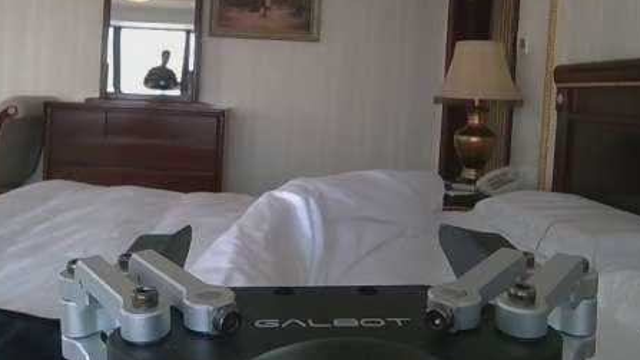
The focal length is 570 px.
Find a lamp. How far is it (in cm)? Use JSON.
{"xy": [477, 78], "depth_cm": 275.1}
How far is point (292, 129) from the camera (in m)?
4.126
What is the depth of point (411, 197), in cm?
145.9
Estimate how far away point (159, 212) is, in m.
1.750
